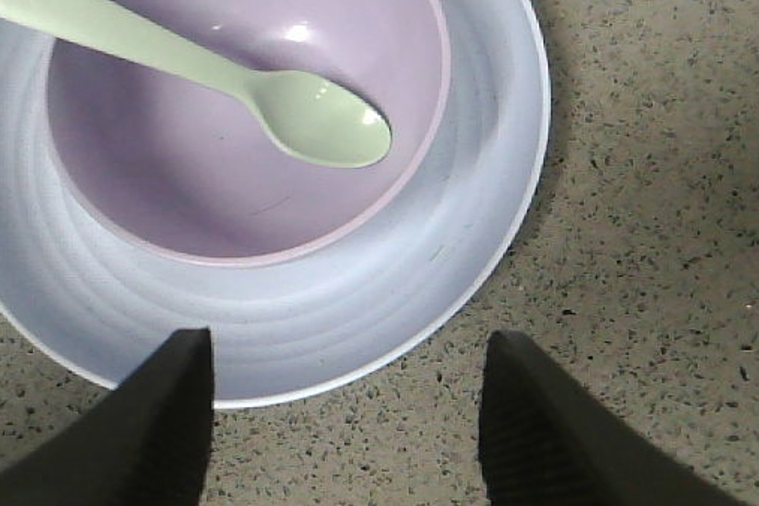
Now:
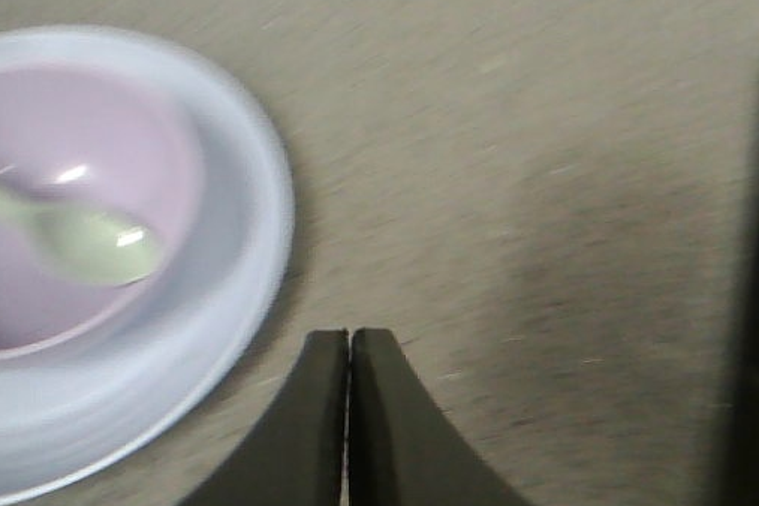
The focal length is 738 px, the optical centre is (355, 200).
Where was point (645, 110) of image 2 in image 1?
out of view
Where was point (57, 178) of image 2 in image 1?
[278, 37]
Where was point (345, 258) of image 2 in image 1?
[617, 139]
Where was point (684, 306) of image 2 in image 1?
out of view
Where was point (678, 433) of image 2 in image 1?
out of view
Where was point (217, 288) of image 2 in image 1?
[467, 177]
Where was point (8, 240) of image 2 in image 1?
[226, 107]
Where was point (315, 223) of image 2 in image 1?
[577, 93]
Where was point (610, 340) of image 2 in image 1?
out of view
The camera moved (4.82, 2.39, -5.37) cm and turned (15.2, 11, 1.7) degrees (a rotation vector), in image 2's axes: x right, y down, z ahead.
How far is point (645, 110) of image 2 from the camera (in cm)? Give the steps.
Same point in image 1: out of view, so can't triangulate
Depth by eye ≈ 40.6 cm
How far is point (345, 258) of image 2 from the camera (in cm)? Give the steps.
Same point in image 1: (617, 139)
Lens distortion: small
Without the rotation = (617, 139) rotated by (-15.2, -11, -1.7) degrees = (468, 330)
Disparity in x = 468 - 345 = 123 px
Pixels from centre = 468 - 355 = 113 px
Depth = (focal length * move right - pixels from centre * move ahead) / disparity = (738 * 4.82 - 113 * (-5.37)) / 123 = (3557.16 - (-606.81)) / 123 = 4163.97 / 123 = 33.9 cm
